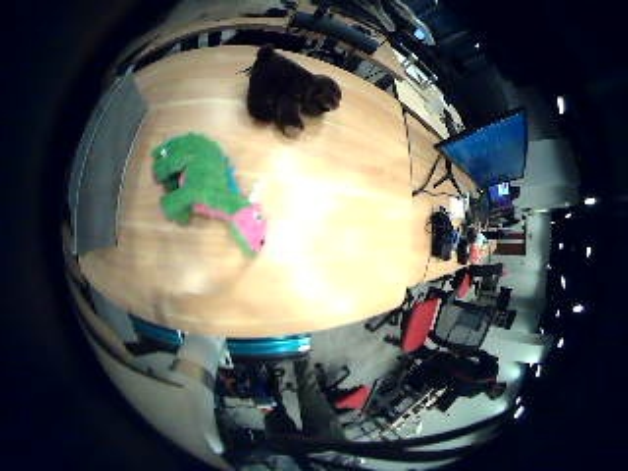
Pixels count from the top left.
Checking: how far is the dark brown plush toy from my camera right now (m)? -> 0.21 m
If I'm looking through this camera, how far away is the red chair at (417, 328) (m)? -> 0.86 m
